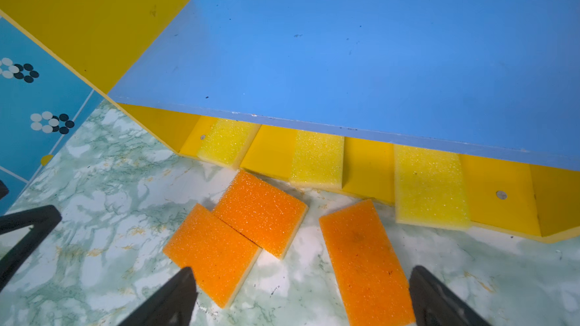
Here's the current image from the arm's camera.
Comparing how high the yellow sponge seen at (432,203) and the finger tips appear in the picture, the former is higher.
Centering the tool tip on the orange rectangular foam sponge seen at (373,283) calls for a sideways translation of 79 mm to the right.
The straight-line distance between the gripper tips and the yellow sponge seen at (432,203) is 209 mm.
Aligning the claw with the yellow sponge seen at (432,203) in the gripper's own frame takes 149 mm to the right and 65 mm down.
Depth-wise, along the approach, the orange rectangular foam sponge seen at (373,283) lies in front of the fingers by 84 mm.
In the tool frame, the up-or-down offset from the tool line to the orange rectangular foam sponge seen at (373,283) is 122 mm down.
